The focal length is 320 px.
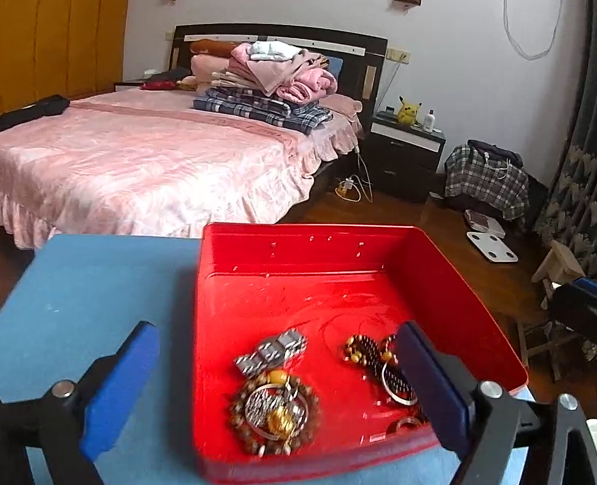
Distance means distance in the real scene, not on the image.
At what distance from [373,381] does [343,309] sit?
91 millimetres

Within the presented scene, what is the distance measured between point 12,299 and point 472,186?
2235mm

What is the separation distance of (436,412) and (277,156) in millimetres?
1041

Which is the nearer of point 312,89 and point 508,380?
point 508,380

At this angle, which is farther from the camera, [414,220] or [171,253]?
[414,220]

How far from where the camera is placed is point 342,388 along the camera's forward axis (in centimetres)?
24.2

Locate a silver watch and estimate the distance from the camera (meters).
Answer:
(273,351), 0.246 meters

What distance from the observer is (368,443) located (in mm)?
141

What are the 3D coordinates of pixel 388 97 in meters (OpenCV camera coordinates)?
(0.672, -1.057, 2.077)

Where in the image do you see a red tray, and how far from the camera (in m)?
(378,239), 0.354 m

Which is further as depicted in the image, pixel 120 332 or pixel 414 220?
pixel 414 220

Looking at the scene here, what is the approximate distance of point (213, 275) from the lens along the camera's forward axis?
333mm

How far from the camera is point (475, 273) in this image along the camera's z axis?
4.579 feet

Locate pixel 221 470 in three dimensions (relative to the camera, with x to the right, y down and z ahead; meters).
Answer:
(-0.040, 0.125, 0.135)

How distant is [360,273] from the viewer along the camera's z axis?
37.6 cm

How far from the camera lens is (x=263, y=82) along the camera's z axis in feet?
3.805

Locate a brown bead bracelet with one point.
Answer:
(276,410)

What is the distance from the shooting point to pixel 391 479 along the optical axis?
0.573ft

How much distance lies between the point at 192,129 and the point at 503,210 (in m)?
1.975

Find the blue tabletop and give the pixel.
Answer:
[97, 295]

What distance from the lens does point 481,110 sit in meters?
1.843
